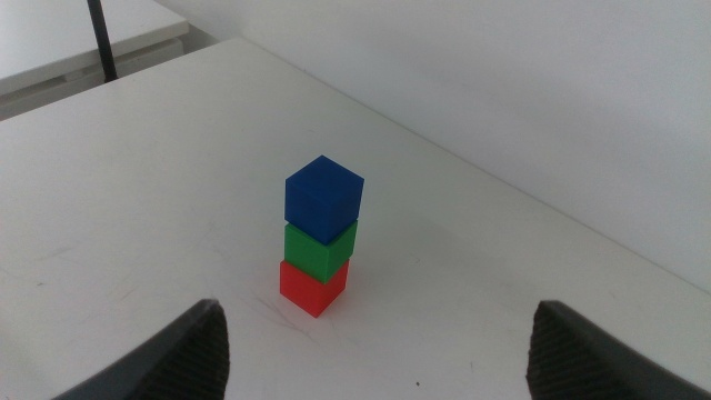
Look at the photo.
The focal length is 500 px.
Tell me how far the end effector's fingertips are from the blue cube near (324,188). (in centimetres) 30.3
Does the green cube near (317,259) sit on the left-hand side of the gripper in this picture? yep
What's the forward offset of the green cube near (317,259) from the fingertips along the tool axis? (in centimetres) 30.3
